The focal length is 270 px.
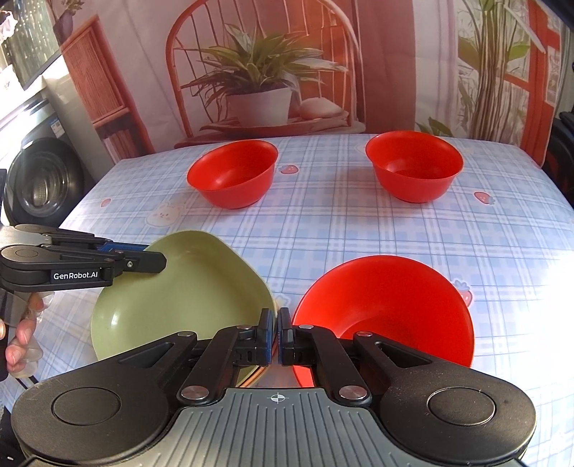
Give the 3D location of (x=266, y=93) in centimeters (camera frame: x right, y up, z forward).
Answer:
(-2.1, 32.7, 48.8)

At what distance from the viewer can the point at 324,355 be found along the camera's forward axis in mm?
75

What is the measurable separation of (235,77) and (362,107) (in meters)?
0.273

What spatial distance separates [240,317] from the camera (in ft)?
0.626

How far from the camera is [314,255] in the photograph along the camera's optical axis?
10.23 inches

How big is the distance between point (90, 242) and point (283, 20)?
0.483 meters

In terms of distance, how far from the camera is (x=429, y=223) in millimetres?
253

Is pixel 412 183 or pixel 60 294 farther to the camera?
pixel 60 294

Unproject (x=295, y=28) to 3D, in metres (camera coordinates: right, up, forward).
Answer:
(0.035, 0.413, 0.369)

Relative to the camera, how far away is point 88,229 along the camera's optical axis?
1.283 ft

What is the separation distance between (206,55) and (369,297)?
1.791 feet

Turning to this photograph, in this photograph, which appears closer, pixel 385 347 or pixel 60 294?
pixel 385 347

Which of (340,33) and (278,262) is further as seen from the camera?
(340,33)

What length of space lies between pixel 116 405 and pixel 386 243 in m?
0.255

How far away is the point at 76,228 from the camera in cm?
40.6

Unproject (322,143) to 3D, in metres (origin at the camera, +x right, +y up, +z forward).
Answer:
(0.076, 0.177, 0.412)

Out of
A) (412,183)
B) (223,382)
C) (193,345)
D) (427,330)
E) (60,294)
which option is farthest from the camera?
(60,294)

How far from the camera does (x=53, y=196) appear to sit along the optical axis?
1029mm

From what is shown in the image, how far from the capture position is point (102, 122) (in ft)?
1.905

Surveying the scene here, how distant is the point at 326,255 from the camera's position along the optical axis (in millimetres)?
257

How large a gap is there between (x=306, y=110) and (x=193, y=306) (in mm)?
475

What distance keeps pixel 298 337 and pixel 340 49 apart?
0.517 metres

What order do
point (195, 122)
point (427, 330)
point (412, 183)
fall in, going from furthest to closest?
point (195, 122) > point (412, 183) > point (427, 330)
